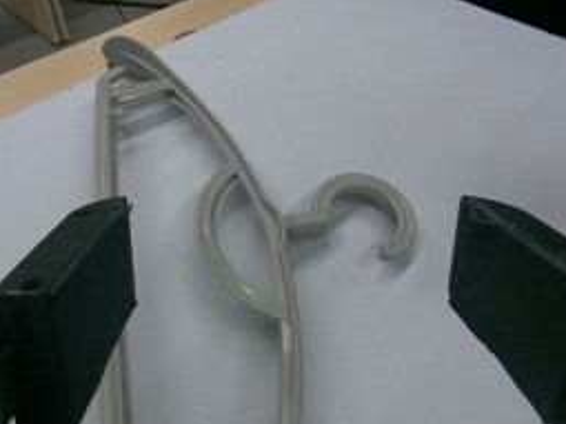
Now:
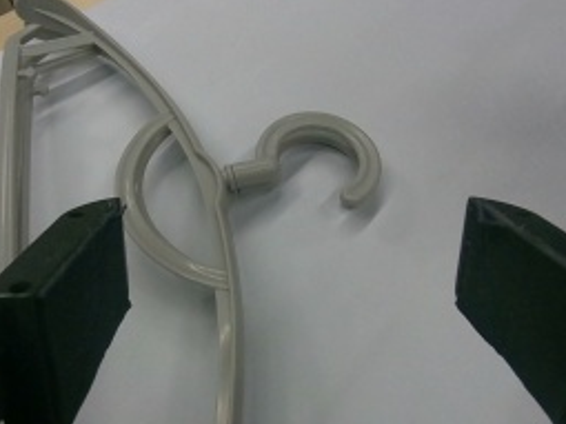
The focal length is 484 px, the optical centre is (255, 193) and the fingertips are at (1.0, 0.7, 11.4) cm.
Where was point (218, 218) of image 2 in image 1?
[282, 260]
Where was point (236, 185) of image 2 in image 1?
[295, 232]
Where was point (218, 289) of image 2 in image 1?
[282, 320]
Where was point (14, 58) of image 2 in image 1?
[106, 99]
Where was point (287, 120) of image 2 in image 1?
[339, 179]
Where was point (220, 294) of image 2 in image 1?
[284, 324]
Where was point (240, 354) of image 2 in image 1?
[301, 373]
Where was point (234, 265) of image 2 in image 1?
[294, 300]
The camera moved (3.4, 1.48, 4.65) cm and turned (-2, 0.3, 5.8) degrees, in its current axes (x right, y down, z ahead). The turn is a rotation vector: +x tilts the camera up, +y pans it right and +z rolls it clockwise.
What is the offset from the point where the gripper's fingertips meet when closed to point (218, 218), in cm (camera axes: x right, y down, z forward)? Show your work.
Match in image 1: (282, 260)
Lens distortion: small
Without the rotation = (282, 260) rotated by (2, -0.3, -5.8) degrees = (285, 240)
Parallax in x = 285 − 218 = 67 px
Pixels from centre = 285 − 255 = 30 px
Depth = (focal length × move right − pixels from centre × move ahead) ÷ parallax = (484 × 3.4 − 30 × 4.65) ÷ 67 = (1645.6 − 139.5) ÷ 67 = 1506.1 ÷ 67 = 22.5 cm
Right of the camera = (x − centre x) × depth ÷ focal length = (218 − 255) × 22.5 ÷ 484 = -1.7 cm
Down from the camera = (y − centre y) × depth ÷ focal length = (218 − 193) × 22.5 ÷ 484 = 1.2 cm
From the fingertips = (right, down, depth) − fingertips = (-1.7, 1.2, 22.5) − (1.0, 0.7, 11.4) = (-2.7, 0.5, 11.1) cm
Is that point where the fingertips would close? no
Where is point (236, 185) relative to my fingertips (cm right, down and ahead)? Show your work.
Match in image 1: (295, 232)
Lens distortion: small
Without the rotation = (295, 232) rotated by (2, -0.3, -5.8) degrees = (295, 211)
Parallax in x = 295 − 236 = 59 px
Pixels from centre = 295 − 255 = 40 px
Depth = (focal length × move right − pixels from centre × move ahead) ÷ parallax = (484 × 3.4 − 40 × 4.65) ÷ 59 = (1645.6 − 186) ÷ 59 = 1459.6 ÷ 59 = 24.7 cm
Right of the camera = (x − centre x) × depth ÷ focal length = (236 − 255) × 24.7 ÷ 484 = -1.0 cm
Down from the camera = (y − centre y) × depth ÷ focal length = (185 − 193) × 24.7 ÷ 484 = -0.4 cm
From the fingertips = (right, down, depth) − fingertips = (-1.0, -0.4, 24.7) − (1.0, 0.7, 11.4) = (-2.0, -1.1, 13.3) cm
Is that point where the fingertips would close? no
